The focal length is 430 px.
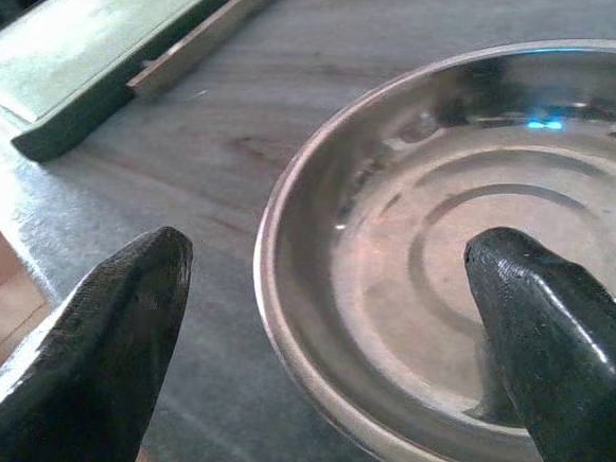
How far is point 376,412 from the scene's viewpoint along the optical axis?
110 mm

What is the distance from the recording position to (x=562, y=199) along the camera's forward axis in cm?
13.6

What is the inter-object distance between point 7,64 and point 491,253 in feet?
1.55

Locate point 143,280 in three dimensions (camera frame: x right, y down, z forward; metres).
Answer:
(-0.028, 0.008, 0.073)

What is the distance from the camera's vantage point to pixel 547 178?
0.14 m

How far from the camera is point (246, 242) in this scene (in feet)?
0.57

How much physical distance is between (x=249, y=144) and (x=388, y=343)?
12.9 cm

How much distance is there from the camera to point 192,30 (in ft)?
1.07

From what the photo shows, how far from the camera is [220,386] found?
5.43 inches

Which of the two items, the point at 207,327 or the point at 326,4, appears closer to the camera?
the point at 207,327

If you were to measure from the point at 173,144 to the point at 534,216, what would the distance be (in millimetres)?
189

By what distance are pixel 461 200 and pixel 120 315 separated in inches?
4.70

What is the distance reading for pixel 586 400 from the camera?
0.200 feet

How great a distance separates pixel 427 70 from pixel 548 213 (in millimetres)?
67

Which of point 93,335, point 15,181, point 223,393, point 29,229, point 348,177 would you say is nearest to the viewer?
point 93,335

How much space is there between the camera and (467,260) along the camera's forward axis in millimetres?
107

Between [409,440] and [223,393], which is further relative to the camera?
[223,393]

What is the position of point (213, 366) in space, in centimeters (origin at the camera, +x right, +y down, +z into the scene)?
(-3.1, 4.5, 14.3)

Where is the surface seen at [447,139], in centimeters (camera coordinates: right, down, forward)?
(5.5, -3.6, 16.9)

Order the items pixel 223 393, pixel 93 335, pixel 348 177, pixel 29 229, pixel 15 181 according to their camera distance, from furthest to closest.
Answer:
pixel 15 181
pixel 29 229
pixel 348 177
pixel 223 393
pixel 93 335

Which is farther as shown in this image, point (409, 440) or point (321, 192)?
point (321, 192)

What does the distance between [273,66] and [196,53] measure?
7.5 cm

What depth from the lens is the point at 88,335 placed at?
0.198 feet
